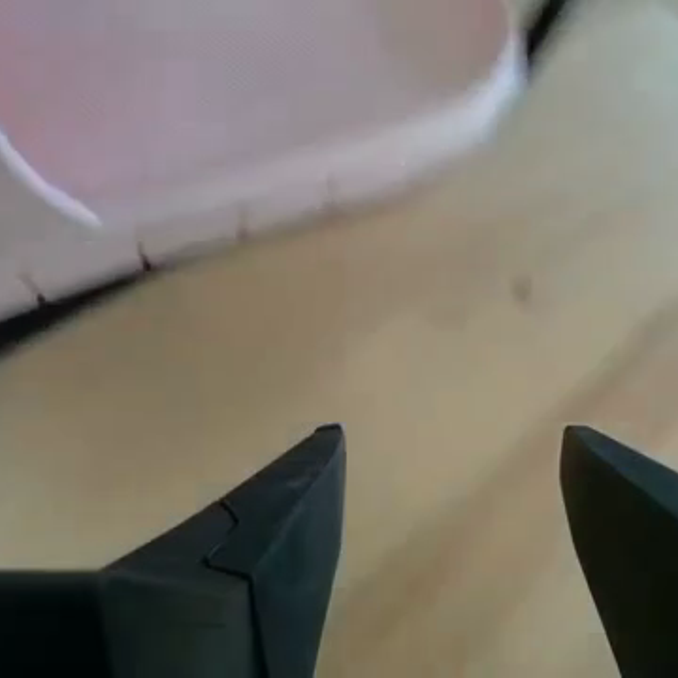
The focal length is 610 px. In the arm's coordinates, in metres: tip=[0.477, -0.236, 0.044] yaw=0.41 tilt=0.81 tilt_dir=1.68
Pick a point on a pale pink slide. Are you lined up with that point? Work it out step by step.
Pale pink slide: pixel (34, 144)
Where the gripper would land if lowered straight down: (378, 489)
Error right in the image ≈ -0.089 m
Error up in the image ≈ 0.080 m
Image right, in the arm's axes = (cos(yaw), sin(yaw)) = (cos(0.41), sin(0.41)) = (0.917, 0.399)
Image up, in the arm's axes = (-sin(yaw), cos(yaw)) = (-0.399, 0.917)
Move = error right × image right + error up × image up = -0.089 × (0.917, 0.399) + 0.080 × (-0.399, 0.917) = (-0.114, 0.038) m
New position = tip + move = (0.477, -0.236) + (-0.114, 0.038) = (0.363, -0.198) m
Distance to move = √((-0.114)² + 0.038²) = 0.120 m
Lined up (within 0.02 m)? 0.120 ≥ 0.02, so no
